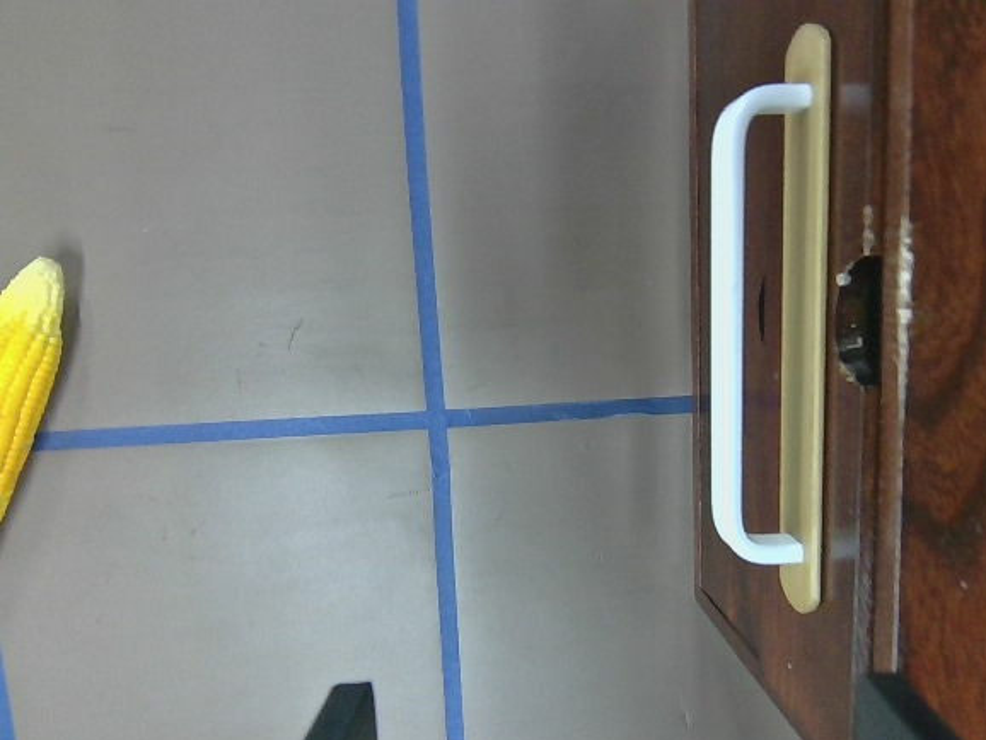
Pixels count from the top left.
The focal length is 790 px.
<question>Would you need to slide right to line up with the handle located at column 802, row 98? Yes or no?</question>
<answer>yes</answer>
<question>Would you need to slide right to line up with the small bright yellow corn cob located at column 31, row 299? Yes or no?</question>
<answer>no</answer>
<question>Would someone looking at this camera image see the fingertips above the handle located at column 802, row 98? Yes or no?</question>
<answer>no</answer>
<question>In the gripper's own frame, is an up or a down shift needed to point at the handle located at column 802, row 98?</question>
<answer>up</answer>
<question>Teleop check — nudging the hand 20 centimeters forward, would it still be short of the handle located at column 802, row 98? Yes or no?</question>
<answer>no</answer>
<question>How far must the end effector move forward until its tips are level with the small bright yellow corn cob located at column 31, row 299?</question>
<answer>8.6 inches</answer>
